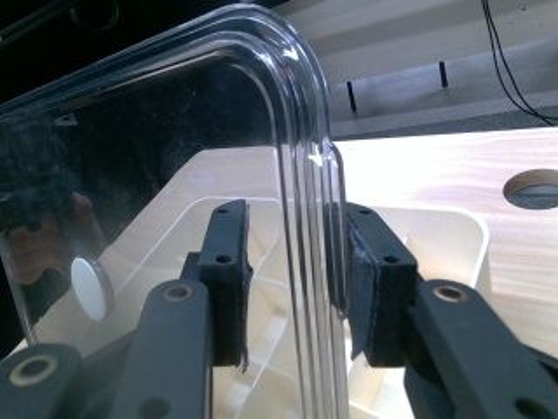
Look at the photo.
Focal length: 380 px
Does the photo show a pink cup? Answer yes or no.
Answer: No
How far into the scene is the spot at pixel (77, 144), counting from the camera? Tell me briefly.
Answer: Looks like 21.6 centimetres.
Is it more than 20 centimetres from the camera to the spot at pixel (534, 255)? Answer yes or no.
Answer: Yes
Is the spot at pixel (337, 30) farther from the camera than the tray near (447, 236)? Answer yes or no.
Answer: Yes
